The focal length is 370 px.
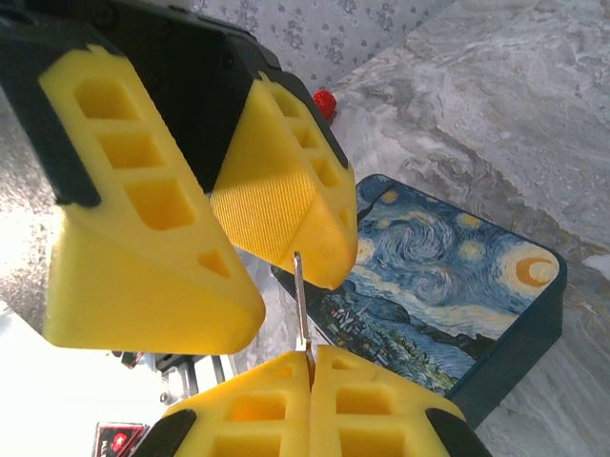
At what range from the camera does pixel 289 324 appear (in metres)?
0.36

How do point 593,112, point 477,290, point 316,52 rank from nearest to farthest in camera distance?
point 477,290 < point 593,112 < point 316,52

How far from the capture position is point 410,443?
57 millimetres

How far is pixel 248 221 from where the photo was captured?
122mm

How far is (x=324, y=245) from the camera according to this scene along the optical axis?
0.10 meters

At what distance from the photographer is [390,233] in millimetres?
273

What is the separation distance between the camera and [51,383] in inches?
18.29

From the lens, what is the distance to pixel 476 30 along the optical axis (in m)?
0.57

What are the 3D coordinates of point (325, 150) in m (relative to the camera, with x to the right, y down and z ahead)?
(0.006, -0.024, 0.115)

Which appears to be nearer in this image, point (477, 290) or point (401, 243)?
point (477, 290)

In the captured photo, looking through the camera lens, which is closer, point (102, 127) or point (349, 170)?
point (102, 127)

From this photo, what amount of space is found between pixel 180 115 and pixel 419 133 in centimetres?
39.1

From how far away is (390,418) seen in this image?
0.200 ft

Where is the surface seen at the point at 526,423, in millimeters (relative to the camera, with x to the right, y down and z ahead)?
(135, 119, 225)

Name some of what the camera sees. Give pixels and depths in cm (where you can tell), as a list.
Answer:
- key [301,305]
- tin [448,276]: 22.9 cm

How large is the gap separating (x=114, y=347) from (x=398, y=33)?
0.80 meters

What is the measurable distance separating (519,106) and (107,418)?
55.9 centimetres

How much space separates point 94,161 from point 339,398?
2.40 inches
